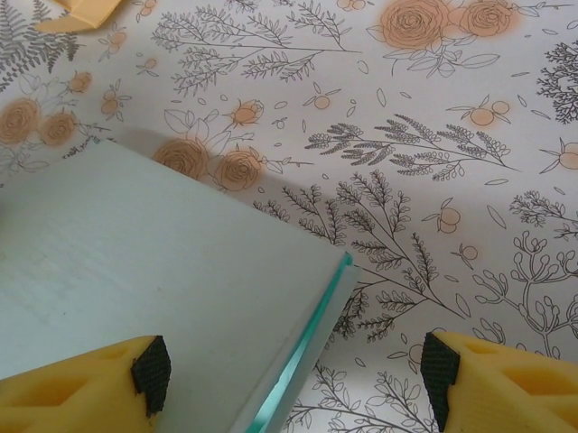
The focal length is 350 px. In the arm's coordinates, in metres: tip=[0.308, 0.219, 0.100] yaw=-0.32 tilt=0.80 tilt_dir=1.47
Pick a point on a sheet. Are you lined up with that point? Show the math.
Sheet: at (404, 130)
Where the gripper would land if lowered vertically: (332, 344)
Gap right in the picture ≈ 0.047 m
Gap up in the picture ≈ 0.112 m
Picture right, in the arm's axes = (cos(yaw), sin(yaw)) = (cos(-0.32), sin(-0.32)) = (0.949, -0.315)
Picture up, in the arm's axes = (-sin(yaw), cos(yaw)) = (0.315, 0.949)
Move = gap right * picture right + gap up * picture up = 0.047 * (0.949, -0.315) + 0.112 * (0.315, 0.949) = (0.080, 0.091) m
Target = tip + move = (0.308, 0.219) + (0.080, 0.091) = (0.388, 0.310) m
Length of the move = sqrt(0.080^2 + 0.091^2) = 0.121 m
Lined up (within 0.02 m)? 0.121 >= 0.02, so no
